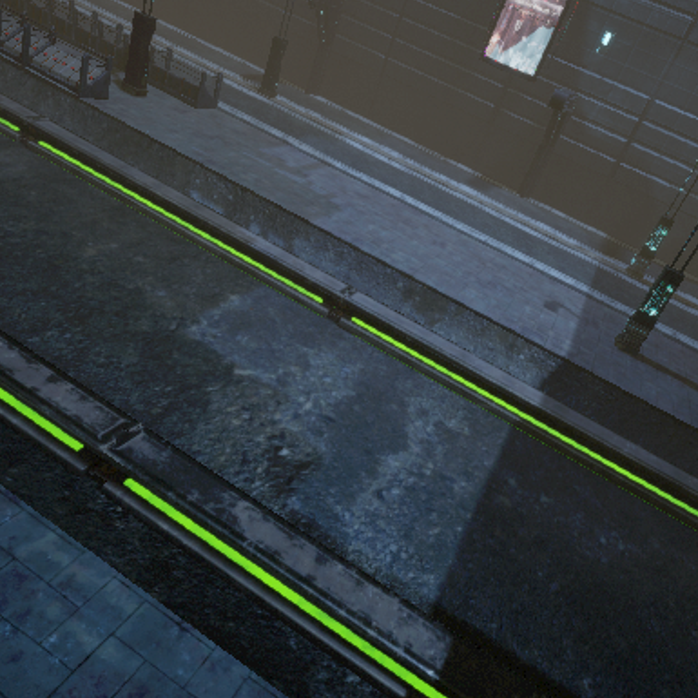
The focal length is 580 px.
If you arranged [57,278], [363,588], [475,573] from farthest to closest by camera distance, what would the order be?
[57,278], [475,573], [363,588]

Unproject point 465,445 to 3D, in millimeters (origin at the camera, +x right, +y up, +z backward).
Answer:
(2342, -1872, -11497)

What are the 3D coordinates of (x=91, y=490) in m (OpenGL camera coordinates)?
(-3.36, -1.83, -8.26)

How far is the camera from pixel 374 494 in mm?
9751

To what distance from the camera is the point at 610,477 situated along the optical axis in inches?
470

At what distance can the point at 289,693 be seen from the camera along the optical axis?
6.43m

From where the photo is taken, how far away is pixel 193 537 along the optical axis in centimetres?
794

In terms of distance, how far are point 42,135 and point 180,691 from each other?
15.3 metres

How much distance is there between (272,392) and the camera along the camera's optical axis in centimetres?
1106

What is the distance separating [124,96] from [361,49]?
13189mm

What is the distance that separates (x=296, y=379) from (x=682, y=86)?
21.3m

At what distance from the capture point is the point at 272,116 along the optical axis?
903 inches

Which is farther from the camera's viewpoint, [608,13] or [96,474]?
[608,13]

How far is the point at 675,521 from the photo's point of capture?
11550mm

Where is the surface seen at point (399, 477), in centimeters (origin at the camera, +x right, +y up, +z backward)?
(93, -220, -1023)

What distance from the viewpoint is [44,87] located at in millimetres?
17805

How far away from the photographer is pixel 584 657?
840cm

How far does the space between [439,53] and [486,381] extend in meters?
19.7

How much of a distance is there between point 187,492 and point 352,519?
104 inches

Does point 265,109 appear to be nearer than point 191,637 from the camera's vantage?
No

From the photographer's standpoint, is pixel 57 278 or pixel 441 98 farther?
pixel 441 98

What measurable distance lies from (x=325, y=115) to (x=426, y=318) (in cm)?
1586

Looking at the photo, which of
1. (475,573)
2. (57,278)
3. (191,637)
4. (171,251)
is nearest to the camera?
(191,637)
